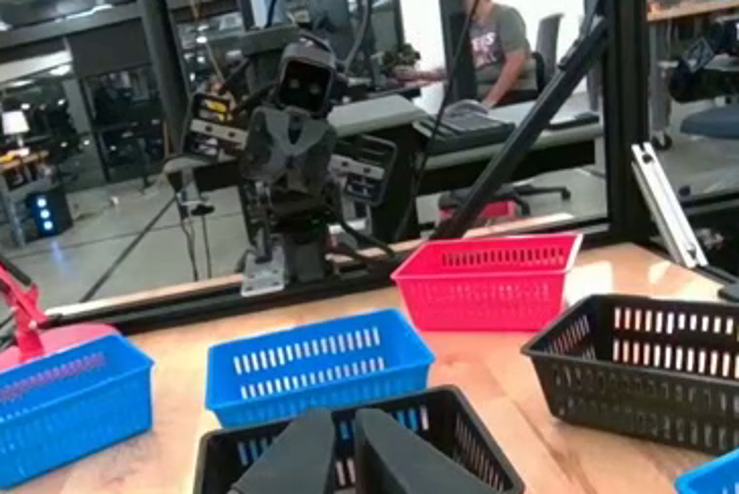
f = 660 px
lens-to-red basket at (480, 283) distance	56.7 centimeters
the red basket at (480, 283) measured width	13.6 centimeters
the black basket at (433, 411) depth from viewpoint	38.7 centimeters
